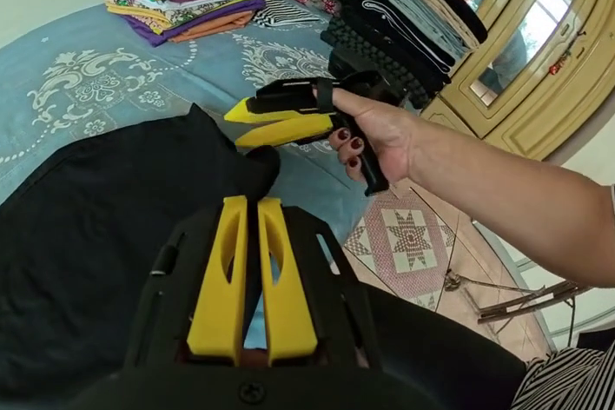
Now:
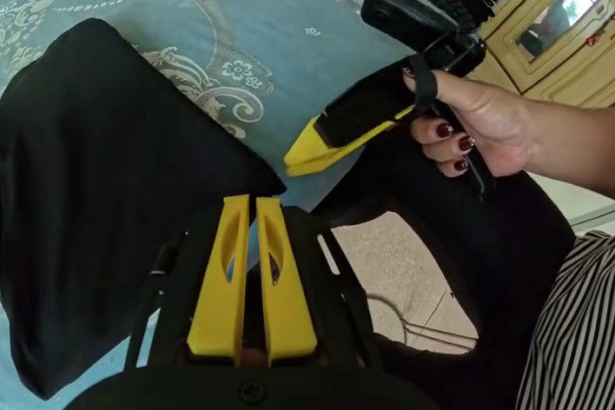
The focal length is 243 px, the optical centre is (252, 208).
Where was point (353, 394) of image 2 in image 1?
on the gripper
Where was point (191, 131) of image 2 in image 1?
[82, 374]
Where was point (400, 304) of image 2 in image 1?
hidden
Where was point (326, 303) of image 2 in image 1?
on the gripper
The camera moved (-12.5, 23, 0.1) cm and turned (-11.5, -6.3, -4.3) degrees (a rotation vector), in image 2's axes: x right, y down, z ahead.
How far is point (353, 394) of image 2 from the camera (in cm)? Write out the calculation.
Match in image 1: it moves with the camera, so can't triangulate
Depth by eye ≈ 4.5 cm
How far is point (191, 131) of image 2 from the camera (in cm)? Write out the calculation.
Match in image 1: (82, 374)
Lens distortion: too large to triangulate
Depth by eye ≈ 27.1 cm
